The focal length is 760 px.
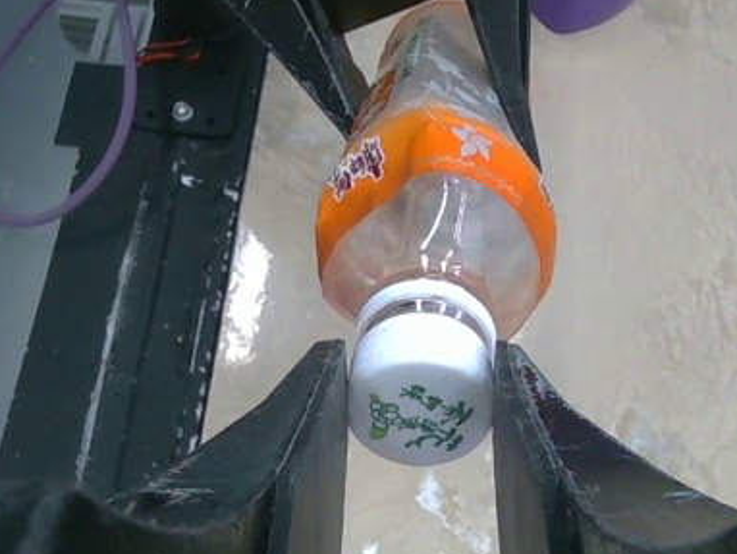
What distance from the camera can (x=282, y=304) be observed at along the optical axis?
0.494 meters

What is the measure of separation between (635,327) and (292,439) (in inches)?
17.11

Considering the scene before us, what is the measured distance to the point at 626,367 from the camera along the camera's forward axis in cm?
48.1

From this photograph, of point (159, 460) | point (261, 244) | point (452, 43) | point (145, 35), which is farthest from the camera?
point (145, 35)

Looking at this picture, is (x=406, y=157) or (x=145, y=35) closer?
(x=406, y=157)

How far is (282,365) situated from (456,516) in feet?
0.459

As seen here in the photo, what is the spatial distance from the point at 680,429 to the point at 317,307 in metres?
0.244

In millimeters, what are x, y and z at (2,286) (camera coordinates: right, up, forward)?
(-227, -6, 490)

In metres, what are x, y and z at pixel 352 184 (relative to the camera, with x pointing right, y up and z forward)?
(-0.004, 0.024, 0.195)

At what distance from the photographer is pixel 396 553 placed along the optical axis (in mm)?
444

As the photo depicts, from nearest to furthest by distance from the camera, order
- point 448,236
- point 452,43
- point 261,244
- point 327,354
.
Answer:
point 327,354 → point 448,236 → point 452,43 → point 261,244

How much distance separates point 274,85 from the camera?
21.52 inches

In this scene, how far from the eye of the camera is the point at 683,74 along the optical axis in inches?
21.84

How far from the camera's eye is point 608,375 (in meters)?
0.479

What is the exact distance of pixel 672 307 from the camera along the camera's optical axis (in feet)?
1.621

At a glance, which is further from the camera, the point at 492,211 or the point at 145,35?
the point at 145,35

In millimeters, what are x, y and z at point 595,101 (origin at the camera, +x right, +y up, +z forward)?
(167, 129, 546)

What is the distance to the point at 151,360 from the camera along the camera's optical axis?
47.7 centimetres

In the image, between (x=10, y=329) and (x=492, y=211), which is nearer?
(x=492, y=211)

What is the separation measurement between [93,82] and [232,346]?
0.700 ft

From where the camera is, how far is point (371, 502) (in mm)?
76

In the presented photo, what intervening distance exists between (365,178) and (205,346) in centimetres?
31.3

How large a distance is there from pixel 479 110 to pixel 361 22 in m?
0.101
